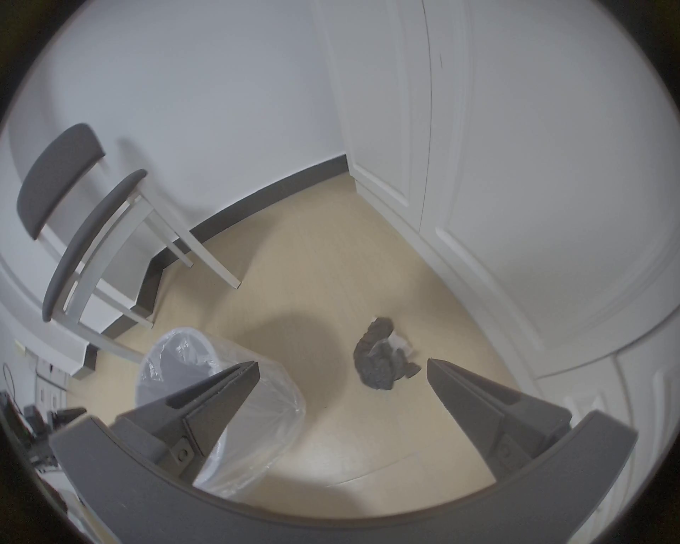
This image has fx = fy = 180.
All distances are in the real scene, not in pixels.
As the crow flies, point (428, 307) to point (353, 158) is 52.5 cm.
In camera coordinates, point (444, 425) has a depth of 26.5 cm.
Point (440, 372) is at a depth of 7.8 cm.
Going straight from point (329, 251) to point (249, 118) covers 59.8 cm.
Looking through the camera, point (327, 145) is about 71.7 cm away.
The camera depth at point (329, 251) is 57.3 cm.
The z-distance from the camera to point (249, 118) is 51.4 cm.
